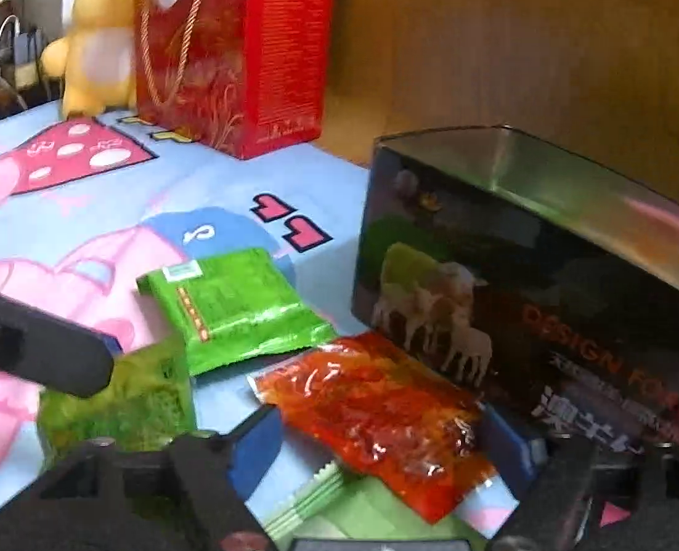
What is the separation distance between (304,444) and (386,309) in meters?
0.07

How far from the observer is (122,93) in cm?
47.6

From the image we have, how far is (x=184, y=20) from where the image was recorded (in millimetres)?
356

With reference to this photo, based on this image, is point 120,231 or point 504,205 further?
point 120,231

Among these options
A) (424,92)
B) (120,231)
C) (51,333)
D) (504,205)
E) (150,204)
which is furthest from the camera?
(424,92)

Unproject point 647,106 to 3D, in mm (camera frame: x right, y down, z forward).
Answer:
(196, -115, 235)

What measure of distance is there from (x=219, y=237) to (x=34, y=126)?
1.286 feet

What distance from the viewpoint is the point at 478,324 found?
16.5cm

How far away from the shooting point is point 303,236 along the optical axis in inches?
10.97

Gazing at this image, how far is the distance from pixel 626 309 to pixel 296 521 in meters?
0.12

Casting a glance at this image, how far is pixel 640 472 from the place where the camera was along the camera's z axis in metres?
0.07

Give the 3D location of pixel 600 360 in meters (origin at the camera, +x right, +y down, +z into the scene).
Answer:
(0.085, 0.027, 0.132)

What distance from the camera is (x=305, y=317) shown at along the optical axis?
0.635 feet

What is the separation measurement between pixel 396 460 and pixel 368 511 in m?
0.02

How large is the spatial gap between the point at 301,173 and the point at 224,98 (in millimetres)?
100

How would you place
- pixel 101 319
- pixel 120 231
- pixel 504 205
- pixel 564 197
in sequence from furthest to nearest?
pixel 120 231
pixel 564 197
pixel 101 319
pixel 504 205

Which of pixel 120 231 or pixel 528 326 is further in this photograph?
pixel 120 231

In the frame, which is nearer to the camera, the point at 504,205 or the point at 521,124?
the point at 504,205

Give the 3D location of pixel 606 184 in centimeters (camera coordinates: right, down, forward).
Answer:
(14.5, -5.2, 21.8)

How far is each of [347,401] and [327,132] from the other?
34.1cm

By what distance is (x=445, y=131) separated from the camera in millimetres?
212

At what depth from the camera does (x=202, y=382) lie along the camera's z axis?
6.98 inches

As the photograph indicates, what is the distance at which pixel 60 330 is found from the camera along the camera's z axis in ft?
0.34
